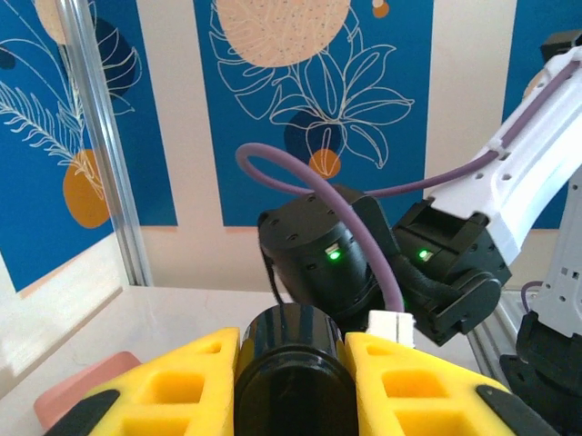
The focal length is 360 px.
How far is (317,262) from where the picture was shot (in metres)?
0.19

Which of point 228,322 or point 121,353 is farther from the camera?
point 228,322

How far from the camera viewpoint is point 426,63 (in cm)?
60.8

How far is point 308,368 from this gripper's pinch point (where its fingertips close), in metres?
0.02

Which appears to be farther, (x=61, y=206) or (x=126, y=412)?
(x=61, y=206)

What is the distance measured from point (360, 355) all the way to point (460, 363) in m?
0.56

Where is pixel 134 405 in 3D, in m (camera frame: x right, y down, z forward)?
(-0.026, 0.031, 0.058)

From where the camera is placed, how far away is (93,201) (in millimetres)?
742

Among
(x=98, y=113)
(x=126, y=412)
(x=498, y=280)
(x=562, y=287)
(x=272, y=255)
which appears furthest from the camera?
(x=98, y=113)

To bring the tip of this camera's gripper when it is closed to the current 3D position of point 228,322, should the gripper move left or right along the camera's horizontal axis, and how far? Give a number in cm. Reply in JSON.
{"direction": "left", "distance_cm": 11.9}

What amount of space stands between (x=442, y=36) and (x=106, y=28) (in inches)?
24.45

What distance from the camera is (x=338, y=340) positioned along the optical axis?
0.273 ft

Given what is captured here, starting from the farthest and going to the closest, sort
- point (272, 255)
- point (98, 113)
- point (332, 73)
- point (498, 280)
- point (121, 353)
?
1. point (98, 113)
2. point (332, 73)
3. point (121, 353)
4. point (498, 280)
5. point (272, 255)

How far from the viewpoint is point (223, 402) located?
0.197 ft

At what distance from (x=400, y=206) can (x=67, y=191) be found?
2.112 feet

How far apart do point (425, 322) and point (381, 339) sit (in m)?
0.16

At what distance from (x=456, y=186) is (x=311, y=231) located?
0.14 m

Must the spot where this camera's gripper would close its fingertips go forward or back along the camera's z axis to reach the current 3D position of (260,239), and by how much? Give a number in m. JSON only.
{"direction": "forward", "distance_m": 0.115}

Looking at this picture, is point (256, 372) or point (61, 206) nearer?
point (256, 372)

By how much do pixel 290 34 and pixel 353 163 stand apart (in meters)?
0.26

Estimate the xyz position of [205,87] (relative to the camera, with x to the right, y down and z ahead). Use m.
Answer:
(-0.167, -0.253, 0.695)

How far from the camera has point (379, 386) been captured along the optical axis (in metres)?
0.06

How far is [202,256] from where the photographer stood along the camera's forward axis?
83.1cm

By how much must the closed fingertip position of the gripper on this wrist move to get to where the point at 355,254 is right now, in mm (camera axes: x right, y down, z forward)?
(33, -14, 104)

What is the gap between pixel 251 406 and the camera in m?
0.06

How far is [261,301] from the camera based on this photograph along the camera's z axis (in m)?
0.73

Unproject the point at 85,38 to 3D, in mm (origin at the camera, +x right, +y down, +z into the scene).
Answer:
(-400, -348, 688)
